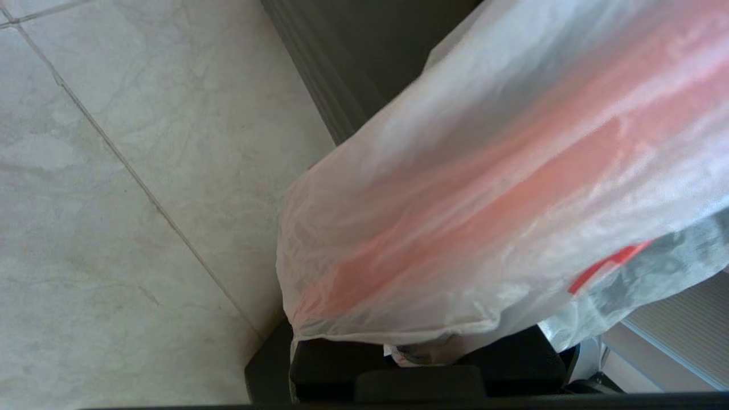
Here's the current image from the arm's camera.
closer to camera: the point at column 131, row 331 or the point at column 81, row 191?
The point at column 81, row 191 sits closer.

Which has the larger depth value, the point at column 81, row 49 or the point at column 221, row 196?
The point at column 221, row 196, I'd say.

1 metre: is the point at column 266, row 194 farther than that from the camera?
Nope.

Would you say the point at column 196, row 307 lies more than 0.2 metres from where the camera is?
Yep.

